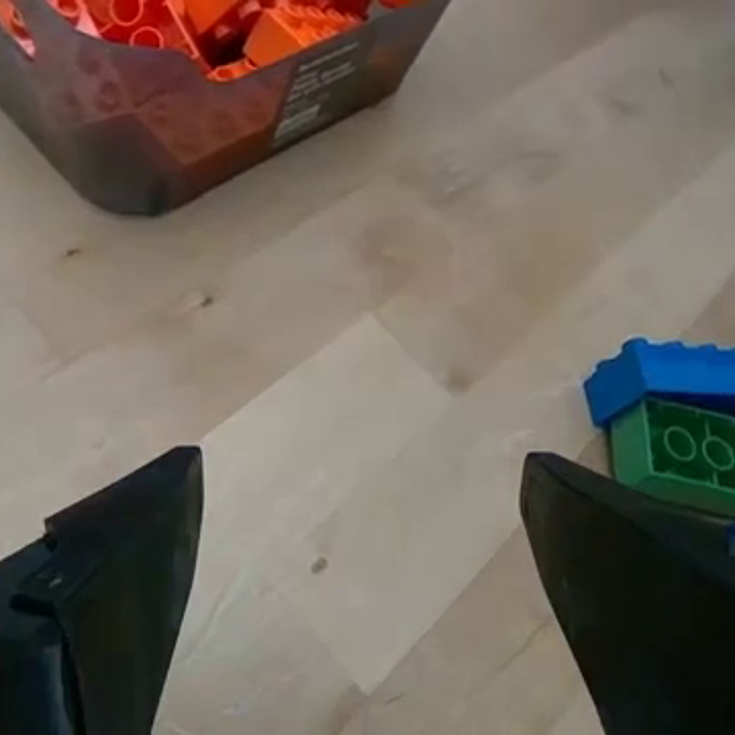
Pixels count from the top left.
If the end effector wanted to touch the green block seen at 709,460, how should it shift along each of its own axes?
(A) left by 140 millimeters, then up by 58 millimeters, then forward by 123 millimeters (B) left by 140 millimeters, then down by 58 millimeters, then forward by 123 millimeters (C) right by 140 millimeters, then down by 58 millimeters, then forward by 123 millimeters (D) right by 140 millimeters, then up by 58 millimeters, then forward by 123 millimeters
C
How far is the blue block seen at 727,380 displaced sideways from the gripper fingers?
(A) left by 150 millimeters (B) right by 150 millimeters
B
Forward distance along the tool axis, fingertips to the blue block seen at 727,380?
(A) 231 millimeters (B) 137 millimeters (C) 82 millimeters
B
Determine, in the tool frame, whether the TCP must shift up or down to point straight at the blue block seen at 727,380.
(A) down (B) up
A
